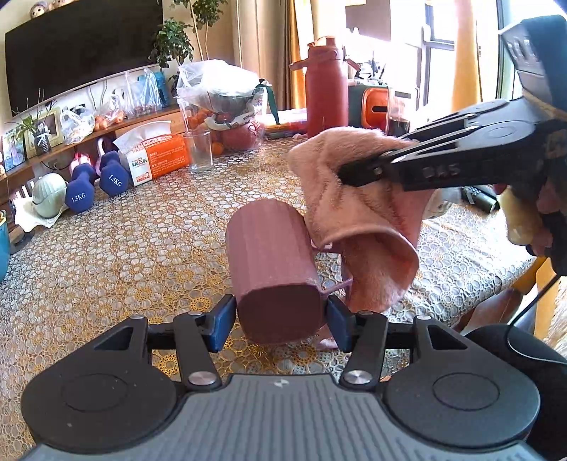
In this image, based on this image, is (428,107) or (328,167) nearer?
(328,167)

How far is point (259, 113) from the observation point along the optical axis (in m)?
0.559

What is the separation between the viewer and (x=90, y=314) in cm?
21.6

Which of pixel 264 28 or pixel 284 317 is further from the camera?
pixel 264 28

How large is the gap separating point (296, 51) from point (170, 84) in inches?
35.68

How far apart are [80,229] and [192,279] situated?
267 mm

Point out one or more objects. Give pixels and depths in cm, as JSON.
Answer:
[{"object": "cup", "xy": [273, 255], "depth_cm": 14.9}, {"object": "cloth", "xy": [358, 213], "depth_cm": 17.1}, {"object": "tablecloth", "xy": [124, 255], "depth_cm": 29.3}]

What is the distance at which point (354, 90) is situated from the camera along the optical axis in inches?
23.33

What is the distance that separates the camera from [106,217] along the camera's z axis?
1.232 ft

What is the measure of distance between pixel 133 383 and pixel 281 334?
4.07 inches

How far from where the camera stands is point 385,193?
0.169 m

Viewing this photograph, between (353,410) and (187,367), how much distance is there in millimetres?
45

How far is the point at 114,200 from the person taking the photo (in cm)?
42.4

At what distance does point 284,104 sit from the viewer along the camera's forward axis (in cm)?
162.2

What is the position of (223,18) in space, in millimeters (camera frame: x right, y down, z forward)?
(-394, -1512, 1346)

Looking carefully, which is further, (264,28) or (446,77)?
(446,77)

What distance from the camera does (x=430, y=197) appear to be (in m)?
0.151

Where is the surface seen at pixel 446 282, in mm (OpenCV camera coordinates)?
(174, 48, 236)
